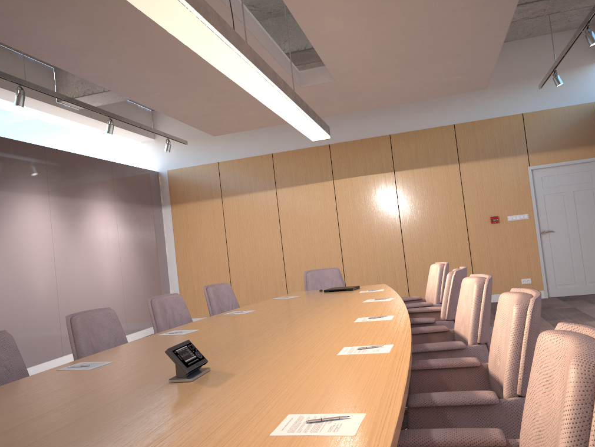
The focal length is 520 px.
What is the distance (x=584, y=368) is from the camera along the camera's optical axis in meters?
1.09

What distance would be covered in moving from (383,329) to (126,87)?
3975mm

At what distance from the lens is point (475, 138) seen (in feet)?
28.8

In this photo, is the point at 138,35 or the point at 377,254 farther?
the point at 377,254

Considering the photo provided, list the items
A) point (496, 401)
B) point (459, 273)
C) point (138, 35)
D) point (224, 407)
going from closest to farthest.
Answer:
point (224, 407) < point (496, 401) < point (459, 273) < point (138, 35)

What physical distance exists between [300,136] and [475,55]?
4.34 m

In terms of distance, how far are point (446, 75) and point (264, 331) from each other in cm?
438

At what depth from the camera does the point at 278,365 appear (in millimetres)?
2229

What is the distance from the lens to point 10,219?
21.4ft

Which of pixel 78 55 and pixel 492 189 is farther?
pixel 492 189

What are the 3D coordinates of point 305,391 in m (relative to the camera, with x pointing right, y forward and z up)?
(0.03, 1.78, -0.57)

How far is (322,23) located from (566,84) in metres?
5.81

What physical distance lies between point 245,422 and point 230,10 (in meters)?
3.34

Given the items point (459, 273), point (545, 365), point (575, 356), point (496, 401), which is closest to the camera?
point (575, 356)

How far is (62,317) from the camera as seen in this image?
23.7 feet

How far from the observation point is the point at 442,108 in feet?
29.3

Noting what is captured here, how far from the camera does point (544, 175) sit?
8549mm

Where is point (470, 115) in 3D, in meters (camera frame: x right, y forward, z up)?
(2.91, 8.82, 1.81)

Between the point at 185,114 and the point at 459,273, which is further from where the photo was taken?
the point at 185,114

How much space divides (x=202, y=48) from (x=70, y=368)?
1.85m

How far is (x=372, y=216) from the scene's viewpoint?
9194mm

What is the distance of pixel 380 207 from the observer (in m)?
9.16

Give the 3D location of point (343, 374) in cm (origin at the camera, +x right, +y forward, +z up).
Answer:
(17, 195, -56)
